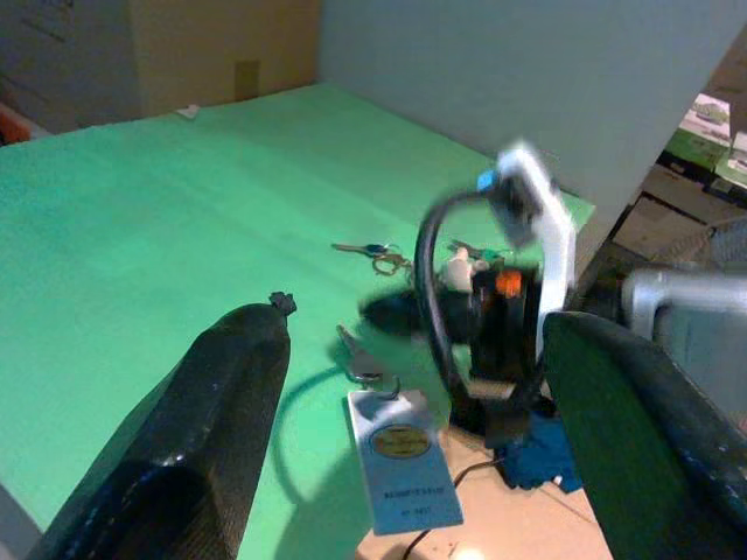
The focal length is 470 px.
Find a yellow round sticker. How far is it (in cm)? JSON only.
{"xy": [400, 440], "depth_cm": 26.9}
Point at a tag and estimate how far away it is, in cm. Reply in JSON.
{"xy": [411, 490], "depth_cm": 25.0}
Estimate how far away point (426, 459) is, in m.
0.264
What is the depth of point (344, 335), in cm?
32.3
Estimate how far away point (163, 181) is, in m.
0.436
